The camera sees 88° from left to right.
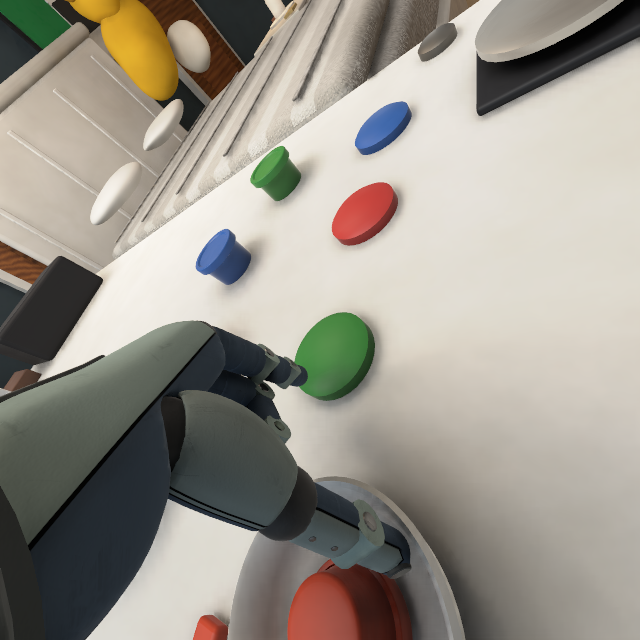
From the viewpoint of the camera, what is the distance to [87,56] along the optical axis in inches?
90.37

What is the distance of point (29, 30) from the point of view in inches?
84.08

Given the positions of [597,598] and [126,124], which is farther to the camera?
[126,124]

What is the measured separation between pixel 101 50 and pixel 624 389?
3427 millimetres

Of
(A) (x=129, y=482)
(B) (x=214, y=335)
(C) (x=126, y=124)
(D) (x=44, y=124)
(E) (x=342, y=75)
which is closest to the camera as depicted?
(A) (x=129, y=482)

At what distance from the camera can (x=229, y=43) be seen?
3.52 m

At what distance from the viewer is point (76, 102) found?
2200mm

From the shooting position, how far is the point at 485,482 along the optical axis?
0.437 ft

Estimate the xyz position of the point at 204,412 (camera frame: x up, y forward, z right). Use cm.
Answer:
(-2.1, 7.5, -2.6)

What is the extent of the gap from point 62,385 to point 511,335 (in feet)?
0.55

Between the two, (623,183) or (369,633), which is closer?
(369,633)

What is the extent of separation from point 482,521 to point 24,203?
2628 mm

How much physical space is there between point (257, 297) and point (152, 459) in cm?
27.2

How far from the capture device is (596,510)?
110 millimetres

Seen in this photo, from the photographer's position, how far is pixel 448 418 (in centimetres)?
15.5

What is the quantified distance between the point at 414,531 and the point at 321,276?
0.660ft

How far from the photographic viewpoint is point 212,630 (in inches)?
6.53

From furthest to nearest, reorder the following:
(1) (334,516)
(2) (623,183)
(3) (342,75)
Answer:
(3) (342,75)
(2) (623,183)
(1) (334,516)

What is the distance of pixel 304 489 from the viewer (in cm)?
8.9

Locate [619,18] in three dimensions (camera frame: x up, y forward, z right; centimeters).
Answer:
(18.3, 20.1, 18.2)

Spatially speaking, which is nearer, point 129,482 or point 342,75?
point 129,482

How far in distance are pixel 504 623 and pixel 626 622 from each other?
0.03m

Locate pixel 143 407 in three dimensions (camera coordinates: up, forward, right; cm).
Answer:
(-1.8, 6.7, -3.6)
